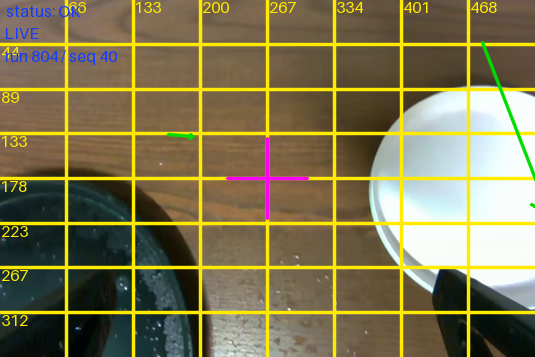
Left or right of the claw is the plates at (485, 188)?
Right
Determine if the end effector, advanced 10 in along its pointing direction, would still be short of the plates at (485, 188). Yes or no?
No
